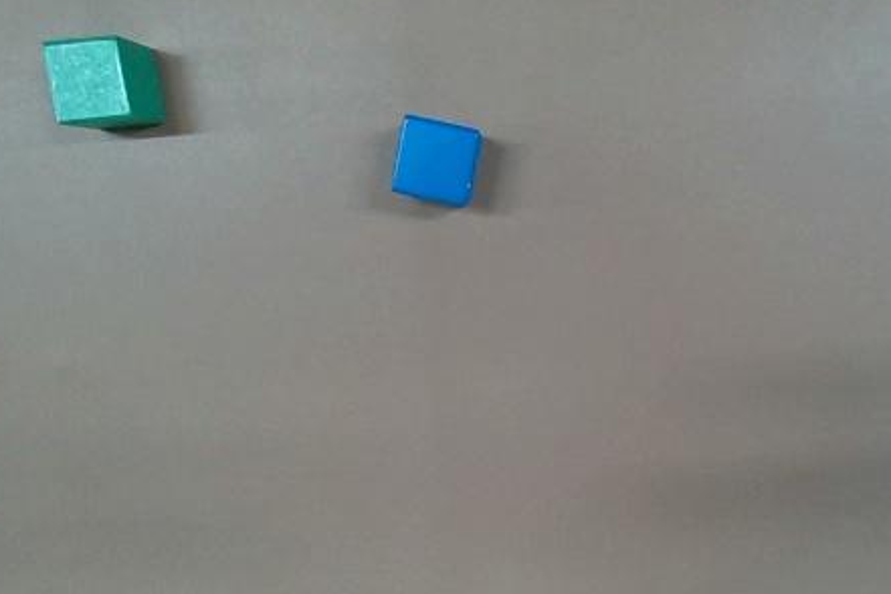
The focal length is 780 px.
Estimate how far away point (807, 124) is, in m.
0.542
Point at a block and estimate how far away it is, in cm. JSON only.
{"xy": [106, 85], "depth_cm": 48.7}
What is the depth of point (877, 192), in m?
0.552
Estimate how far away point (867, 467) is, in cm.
59.9
